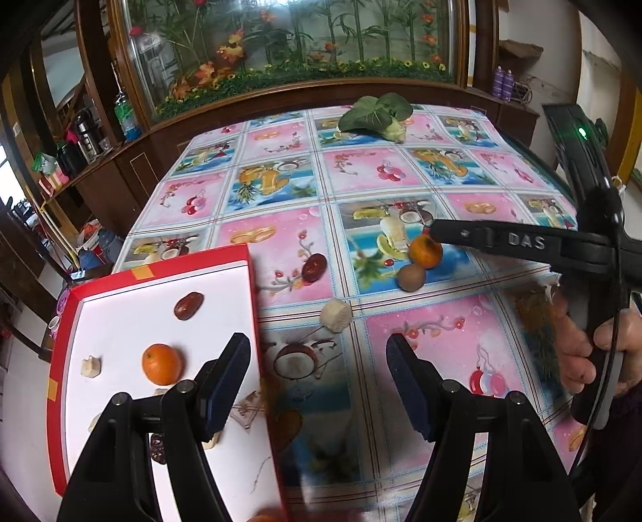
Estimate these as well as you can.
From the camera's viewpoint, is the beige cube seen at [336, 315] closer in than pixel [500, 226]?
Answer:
no
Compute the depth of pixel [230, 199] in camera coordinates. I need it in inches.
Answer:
about 12.7in
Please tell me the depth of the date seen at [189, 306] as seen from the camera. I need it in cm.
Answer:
about 19.7cm
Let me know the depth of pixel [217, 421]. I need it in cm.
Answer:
about 6.9cm
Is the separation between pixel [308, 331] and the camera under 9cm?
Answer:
no
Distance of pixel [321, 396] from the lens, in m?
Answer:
about 0.161m
